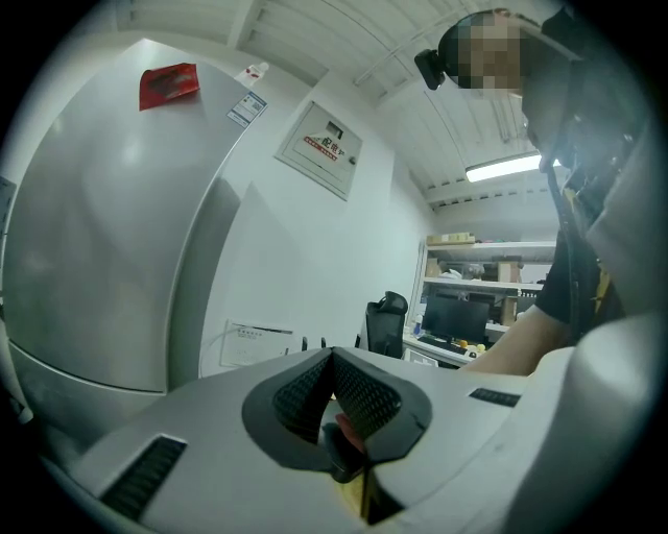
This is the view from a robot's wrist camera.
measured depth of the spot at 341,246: 90 centimeters
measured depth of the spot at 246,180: 59 centimeters
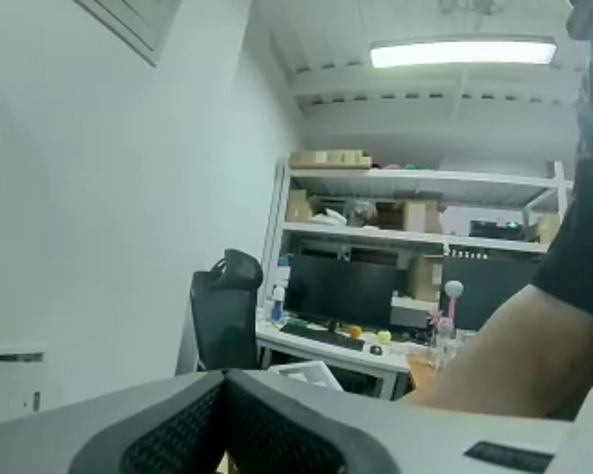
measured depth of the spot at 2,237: 32 centimeters
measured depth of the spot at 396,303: 173 centimeters
